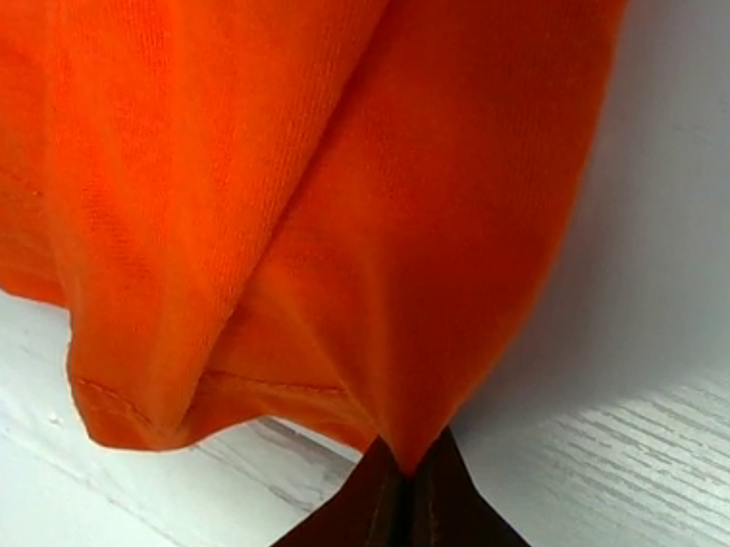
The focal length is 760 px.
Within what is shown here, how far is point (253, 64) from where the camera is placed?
10.0 cm

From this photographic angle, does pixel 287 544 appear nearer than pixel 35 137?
Yes

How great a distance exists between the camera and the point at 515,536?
8.7cm

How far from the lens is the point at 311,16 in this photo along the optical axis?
0.306 ft

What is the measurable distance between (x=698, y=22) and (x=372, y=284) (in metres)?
0.055

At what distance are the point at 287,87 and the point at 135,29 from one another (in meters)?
0.027

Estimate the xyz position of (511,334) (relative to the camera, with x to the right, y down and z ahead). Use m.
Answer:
(0.022, 0.009, 0.113)

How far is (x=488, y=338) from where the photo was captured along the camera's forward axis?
11.3 cm

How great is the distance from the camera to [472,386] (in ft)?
0.388

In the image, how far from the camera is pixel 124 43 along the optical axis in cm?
11.4

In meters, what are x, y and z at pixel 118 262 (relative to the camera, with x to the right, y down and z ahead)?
(-0.042, -0.001, 0.138)

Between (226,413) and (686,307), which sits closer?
(686,307)

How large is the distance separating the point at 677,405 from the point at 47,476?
8.58 inches

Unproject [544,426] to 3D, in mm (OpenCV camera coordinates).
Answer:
(32, 27, 130)

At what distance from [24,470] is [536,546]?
19.2cm

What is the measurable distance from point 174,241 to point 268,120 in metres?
0.033

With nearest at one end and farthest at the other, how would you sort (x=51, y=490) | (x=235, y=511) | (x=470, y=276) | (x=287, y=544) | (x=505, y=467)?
1. (x=287, y=544)
2. (x=470, y=276)
3. (x=505, y=467)
4. (x=235, y=511)
5. (x=51, y=490)

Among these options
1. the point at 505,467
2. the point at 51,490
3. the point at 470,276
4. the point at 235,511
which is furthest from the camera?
the point at 51,490

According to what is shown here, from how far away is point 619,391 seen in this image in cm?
11.8

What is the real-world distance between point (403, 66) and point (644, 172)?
3.4 centimetres

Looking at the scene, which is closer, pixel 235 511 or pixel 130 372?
pixel 130 372

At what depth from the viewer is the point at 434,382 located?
4.65 inches

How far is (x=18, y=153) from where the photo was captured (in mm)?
154
